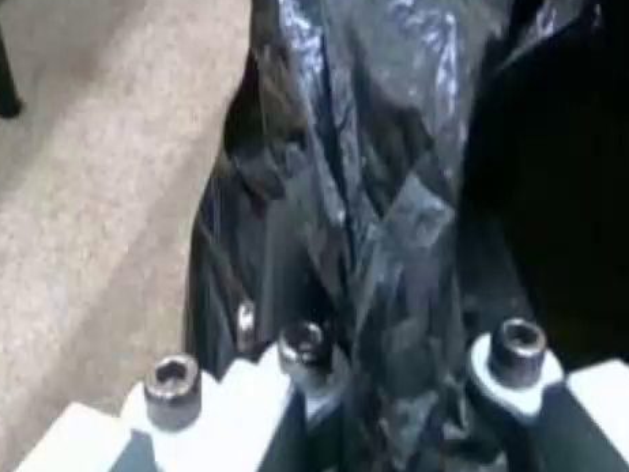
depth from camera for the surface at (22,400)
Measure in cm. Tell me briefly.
About 53.4 cm from the camera.

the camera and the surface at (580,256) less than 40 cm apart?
yes

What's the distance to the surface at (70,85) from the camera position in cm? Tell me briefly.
Looks like 71.4 cm.

